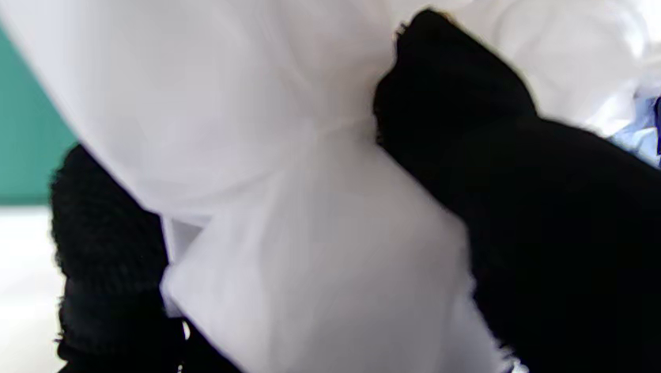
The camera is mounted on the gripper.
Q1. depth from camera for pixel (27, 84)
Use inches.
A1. 6.0 inches

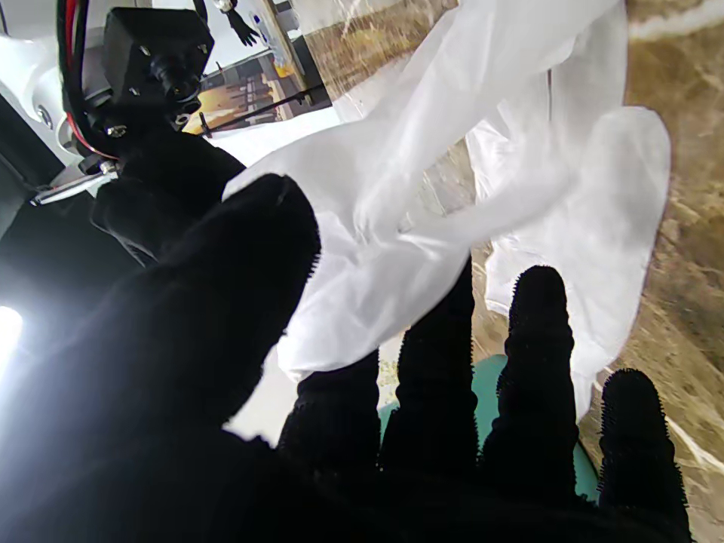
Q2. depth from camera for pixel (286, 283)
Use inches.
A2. 2.9 inches

